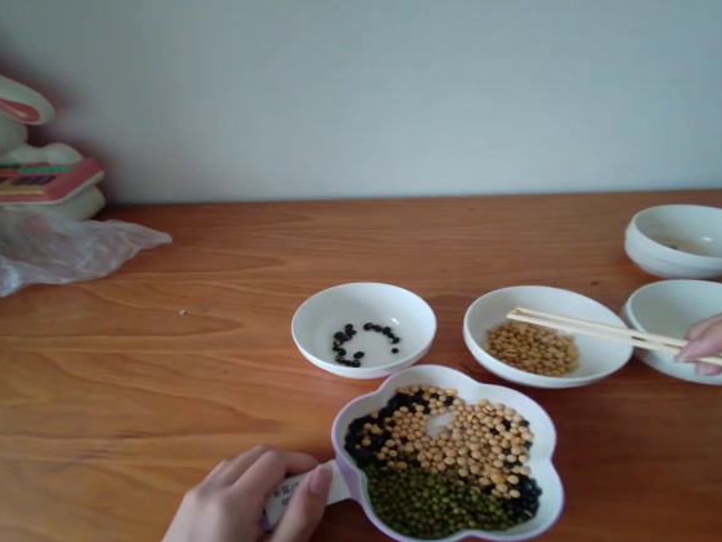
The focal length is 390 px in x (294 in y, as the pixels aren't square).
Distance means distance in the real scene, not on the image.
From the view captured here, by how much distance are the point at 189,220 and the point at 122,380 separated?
332mm

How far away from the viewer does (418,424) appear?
10.82 inches

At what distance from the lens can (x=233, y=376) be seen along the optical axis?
32.8 cm

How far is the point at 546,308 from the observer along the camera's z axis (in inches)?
12.40

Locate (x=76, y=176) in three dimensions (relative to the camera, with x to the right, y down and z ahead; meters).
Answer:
(-0.372, -0.161, 0.512)

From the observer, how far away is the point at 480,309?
0.321 m

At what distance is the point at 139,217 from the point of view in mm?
580

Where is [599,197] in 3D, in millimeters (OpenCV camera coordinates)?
(320, -127, 560)

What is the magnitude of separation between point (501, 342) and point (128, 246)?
456mm

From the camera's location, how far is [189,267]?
472 millimetres

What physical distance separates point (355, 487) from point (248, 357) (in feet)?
0.595

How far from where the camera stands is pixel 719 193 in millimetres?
506

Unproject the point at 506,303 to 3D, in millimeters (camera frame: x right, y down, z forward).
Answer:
(119, 37, 321)

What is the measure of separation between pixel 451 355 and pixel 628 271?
249 millimetres

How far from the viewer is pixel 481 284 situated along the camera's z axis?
1.417 ft

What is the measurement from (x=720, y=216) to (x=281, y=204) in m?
0.515

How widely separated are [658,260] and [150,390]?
1.689ft

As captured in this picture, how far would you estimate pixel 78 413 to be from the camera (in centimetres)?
29.9
